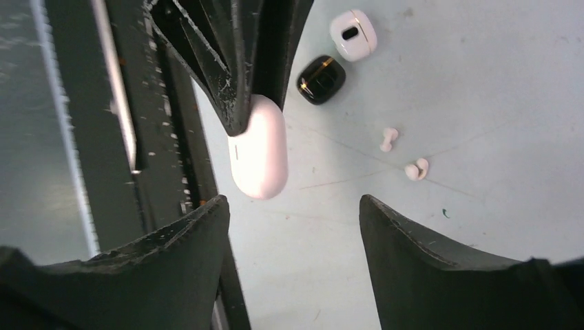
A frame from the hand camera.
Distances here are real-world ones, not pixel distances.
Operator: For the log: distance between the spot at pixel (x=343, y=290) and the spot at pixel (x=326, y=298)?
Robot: 2.3 centimetres
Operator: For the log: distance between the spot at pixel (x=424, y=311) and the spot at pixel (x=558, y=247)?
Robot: 38.5 centimetres
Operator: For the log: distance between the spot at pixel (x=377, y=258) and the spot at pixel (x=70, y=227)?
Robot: 37.7 centimetres
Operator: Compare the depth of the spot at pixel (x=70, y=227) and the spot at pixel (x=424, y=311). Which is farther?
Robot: the spot at pixel (x=70, y=227)
